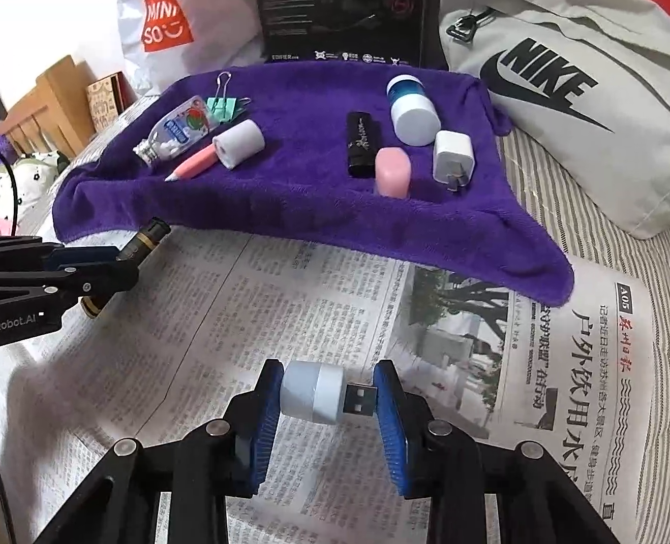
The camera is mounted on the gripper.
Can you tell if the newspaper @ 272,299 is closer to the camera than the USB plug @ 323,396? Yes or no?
no
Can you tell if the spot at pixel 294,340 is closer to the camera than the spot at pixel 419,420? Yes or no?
no
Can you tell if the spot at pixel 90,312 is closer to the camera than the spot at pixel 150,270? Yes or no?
yes
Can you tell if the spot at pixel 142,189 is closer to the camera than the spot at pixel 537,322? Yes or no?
no
